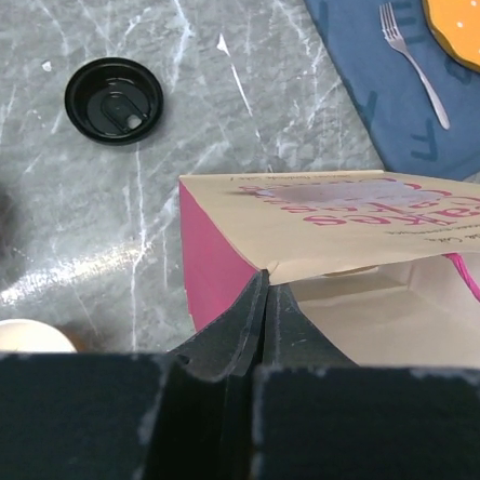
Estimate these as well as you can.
Give me the range from the camera to the black lid. Answer in cm.
Answer:
41.7
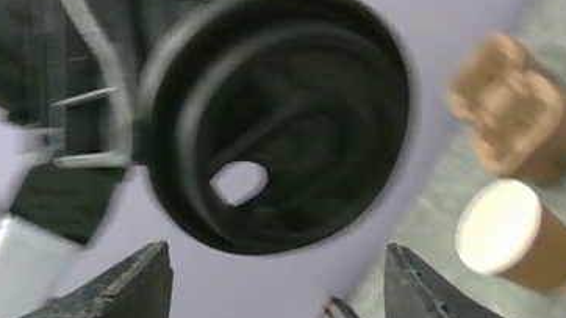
Give me the range from the camera to the cup at (512,240). Answer in cm.
Answer:
52.8
